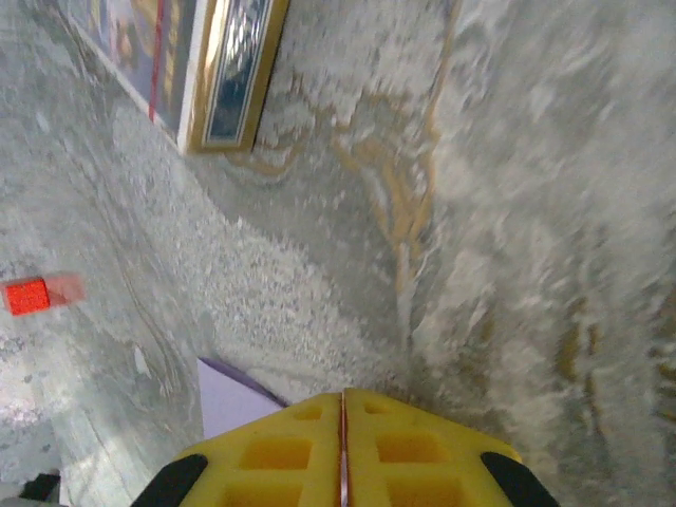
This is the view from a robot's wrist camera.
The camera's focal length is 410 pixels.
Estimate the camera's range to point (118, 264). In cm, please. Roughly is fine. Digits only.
22
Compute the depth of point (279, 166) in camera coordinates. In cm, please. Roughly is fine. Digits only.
10
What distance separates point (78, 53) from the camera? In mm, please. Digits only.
194
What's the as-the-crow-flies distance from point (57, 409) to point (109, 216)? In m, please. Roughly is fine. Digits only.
0.46
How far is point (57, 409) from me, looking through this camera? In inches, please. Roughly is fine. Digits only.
21
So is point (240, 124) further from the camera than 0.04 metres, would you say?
Yes.
